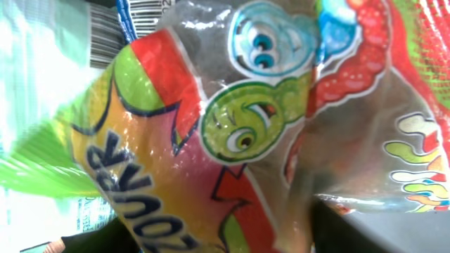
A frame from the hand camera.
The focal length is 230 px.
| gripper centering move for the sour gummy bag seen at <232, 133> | right by 2 millimeters; up by 46 millimeters |
